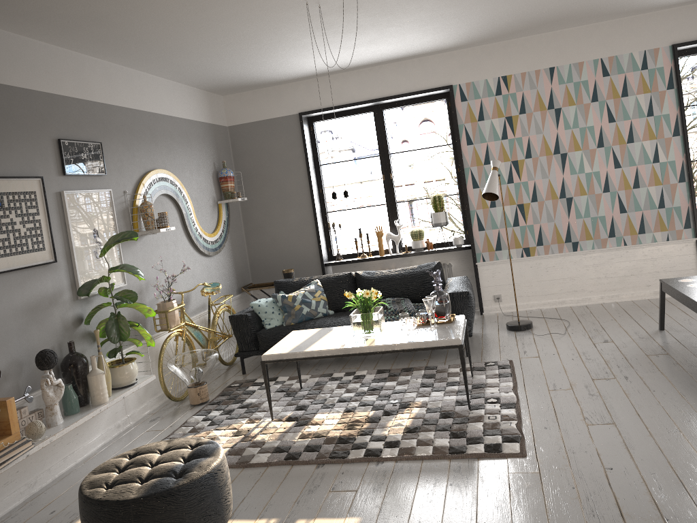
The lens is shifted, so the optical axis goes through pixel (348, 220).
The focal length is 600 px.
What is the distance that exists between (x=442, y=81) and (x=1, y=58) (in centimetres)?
442

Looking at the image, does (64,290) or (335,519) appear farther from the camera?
(64,290)

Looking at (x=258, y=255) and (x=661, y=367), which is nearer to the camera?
(x=661, y=367)

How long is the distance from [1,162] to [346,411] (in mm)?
2875

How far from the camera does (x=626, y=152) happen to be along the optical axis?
644 centimetres

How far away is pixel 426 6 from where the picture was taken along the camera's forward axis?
493 cm

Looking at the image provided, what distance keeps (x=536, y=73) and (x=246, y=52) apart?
3.17 meters

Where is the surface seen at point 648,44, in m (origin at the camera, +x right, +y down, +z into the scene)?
(3.14, -1.84, 6.31)

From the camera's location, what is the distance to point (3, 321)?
3.75m

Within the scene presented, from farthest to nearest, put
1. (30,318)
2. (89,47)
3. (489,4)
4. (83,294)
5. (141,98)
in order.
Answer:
(141,98) → (489,4) → (89,47) → (83,294) → (30,318)

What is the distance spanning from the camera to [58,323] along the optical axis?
13.8ft

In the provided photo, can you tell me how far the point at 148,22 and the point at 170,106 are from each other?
1867 mm

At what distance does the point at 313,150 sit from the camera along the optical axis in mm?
7421

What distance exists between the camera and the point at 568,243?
6636 millimetres

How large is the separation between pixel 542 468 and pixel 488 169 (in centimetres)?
411

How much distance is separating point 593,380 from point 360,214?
3454 centimetres

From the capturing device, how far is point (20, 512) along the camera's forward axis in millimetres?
3529

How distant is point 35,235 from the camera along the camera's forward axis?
408 cm

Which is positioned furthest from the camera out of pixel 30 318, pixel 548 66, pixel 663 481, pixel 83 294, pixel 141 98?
pixel 548 66

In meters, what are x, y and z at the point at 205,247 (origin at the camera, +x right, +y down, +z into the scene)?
(-1.52, 0.29, 6.38)

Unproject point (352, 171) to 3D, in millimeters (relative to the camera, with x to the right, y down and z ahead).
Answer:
(284, -3109, 38718)

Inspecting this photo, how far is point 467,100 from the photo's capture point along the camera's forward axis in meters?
6.77

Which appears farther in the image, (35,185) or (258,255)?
(258,255)
